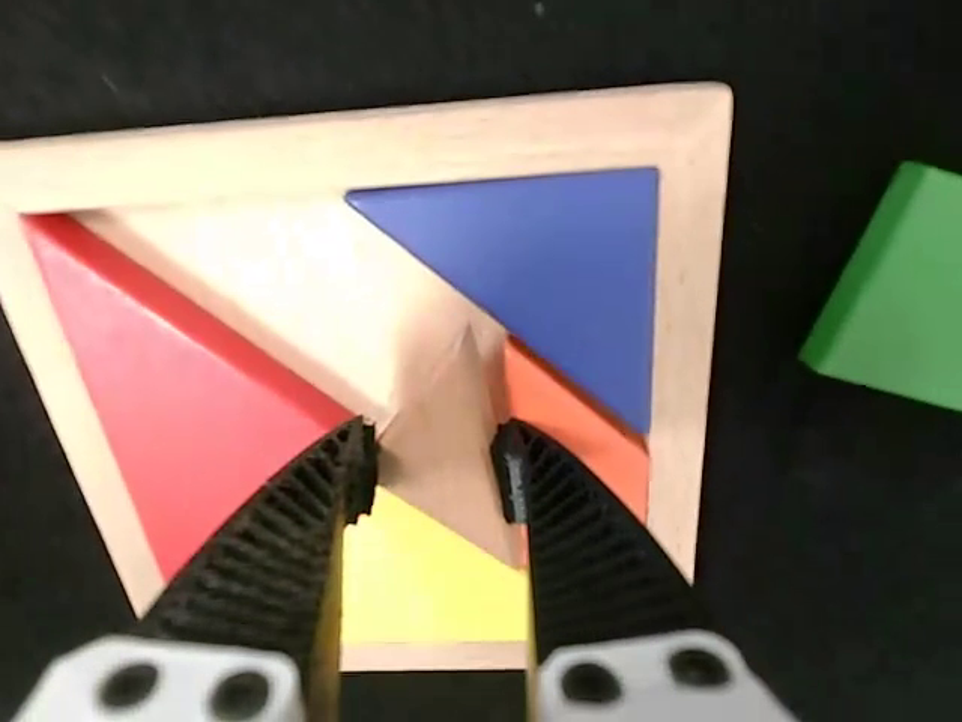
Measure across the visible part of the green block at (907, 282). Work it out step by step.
Actual size ≈ 3.7 cm
Endpoints: (879, 388), (938, 169)
Size in the image = √((938 − 879)² + (388 − 169)²) = 227 px
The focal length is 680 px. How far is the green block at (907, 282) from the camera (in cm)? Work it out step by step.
Depth = focal length × actual size ÷ size in the image = 680 × 3.7 ÷ 227 = 11.1 cm
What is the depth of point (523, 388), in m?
0.127
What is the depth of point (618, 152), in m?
0.107
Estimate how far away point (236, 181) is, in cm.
11.1
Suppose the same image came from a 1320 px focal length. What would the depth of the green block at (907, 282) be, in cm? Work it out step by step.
Depth = focal length × actual size ÷ size in the image = 1320 × 3.7 ÷ 227 = 21.5 cm
